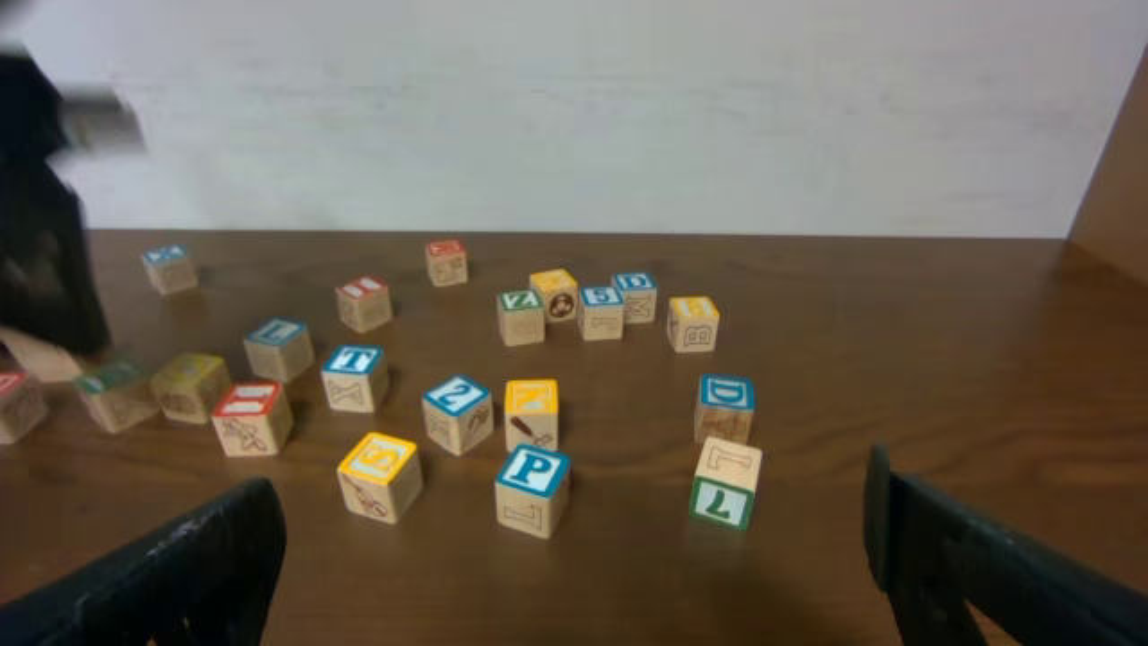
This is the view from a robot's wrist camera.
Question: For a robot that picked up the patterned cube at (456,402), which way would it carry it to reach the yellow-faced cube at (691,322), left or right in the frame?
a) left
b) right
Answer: b)

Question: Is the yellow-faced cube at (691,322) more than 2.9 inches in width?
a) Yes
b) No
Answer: b)

